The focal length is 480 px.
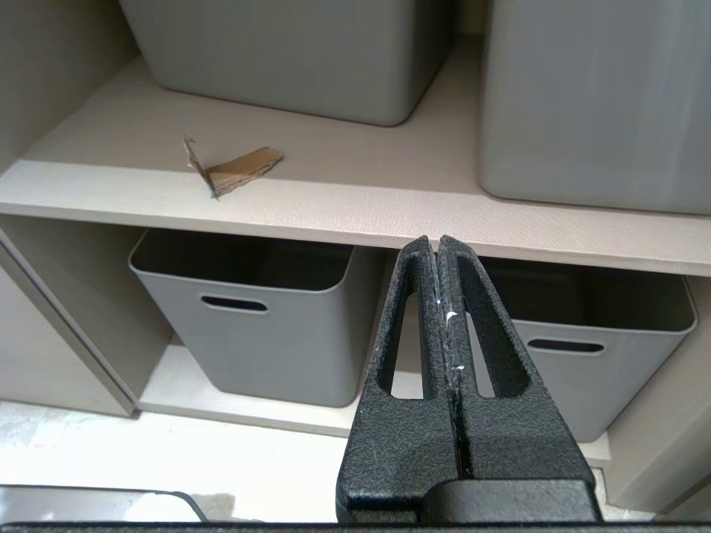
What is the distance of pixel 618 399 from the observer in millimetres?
581

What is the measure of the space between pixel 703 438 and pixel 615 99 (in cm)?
41.0

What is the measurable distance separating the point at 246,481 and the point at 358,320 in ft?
1.004

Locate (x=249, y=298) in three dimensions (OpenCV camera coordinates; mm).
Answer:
(-118, 36, 547)

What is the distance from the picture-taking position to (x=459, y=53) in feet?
2.145

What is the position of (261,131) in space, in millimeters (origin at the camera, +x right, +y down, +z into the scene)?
(-102, -149, 537)

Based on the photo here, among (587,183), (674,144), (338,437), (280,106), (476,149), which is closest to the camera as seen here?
(674,144)

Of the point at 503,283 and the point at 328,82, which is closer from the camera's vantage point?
the point at 328,82

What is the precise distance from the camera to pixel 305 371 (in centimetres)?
66.2

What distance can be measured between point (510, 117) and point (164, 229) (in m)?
0.439

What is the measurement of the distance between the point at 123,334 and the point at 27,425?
0.248 m

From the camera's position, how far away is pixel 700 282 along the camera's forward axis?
1.560ft

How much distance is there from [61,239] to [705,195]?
666 mm

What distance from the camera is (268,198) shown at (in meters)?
0.460

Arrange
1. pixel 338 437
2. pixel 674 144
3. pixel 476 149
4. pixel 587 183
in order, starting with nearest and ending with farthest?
1. pixel 674 144
2. pixel 587 183
3. pixel 476 149
4. pixel 338 437

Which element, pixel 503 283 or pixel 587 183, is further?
pixel 503 283

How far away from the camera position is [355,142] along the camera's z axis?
1.683ft

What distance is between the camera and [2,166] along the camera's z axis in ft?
1.644

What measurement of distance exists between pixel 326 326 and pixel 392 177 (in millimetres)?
196

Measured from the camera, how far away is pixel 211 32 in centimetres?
50.9

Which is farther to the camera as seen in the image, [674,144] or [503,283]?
[503,283]

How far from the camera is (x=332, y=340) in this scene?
0.591 meters

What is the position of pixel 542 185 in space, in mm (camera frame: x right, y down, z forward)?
(165, -72, 410)
